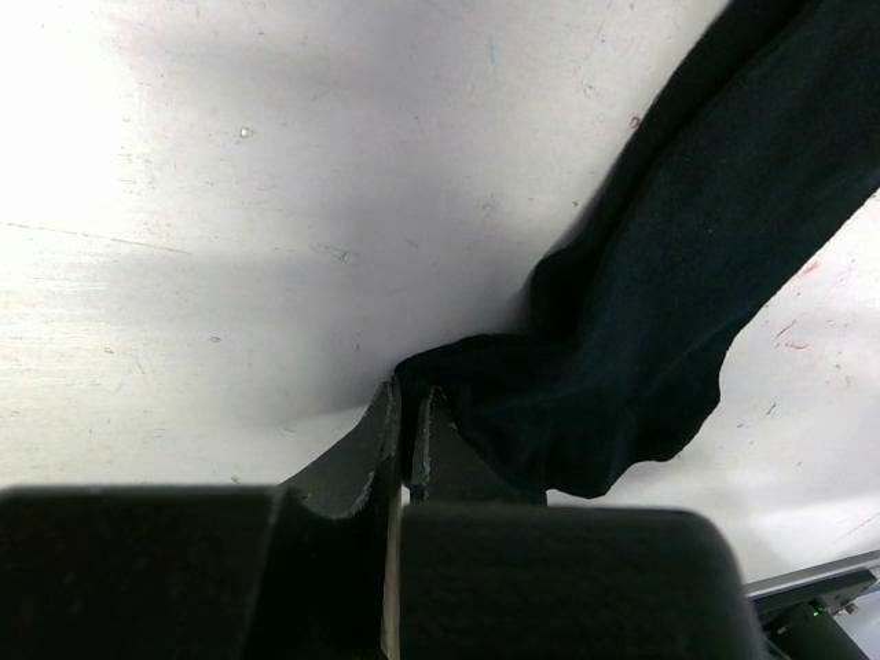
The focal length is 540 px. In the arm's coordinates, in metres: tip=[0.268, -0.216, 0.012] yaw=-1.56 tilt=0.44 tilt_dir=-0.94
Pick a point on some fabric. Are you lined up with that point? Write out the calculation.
Fabric: pixel (750, 161)
Going straight down, the gripper lands at: (409, 383)
Offset right in the picture ≈ 0.094 m
Offset up in the picture ≈ 0.057 m
Picture right, in the arm's axes = (cos(yaw), sin(yaw)) = (cos(-1.56), sin(-1.56)) = (0.011, -1.000)
Picture up, in the arm's axes = (-sin(yaw), cos(yaw)) = (1.000, 0.011)
Move = offset right × picture right + offset up × picture up = 0.094 × (0.011, -1.000) + 0.057 × (1.000, 0.011) = (0.058, -0.093) m
New position = tip + move = (0.268, -0.216) + (0.058, -0.093) = (0.326, -0.309) m
Length of the move = √(0.058² + (-0.093)²) = 0.110 m
Lined up (within 0.02 m)? 0.110 ≥ 0.02, so no
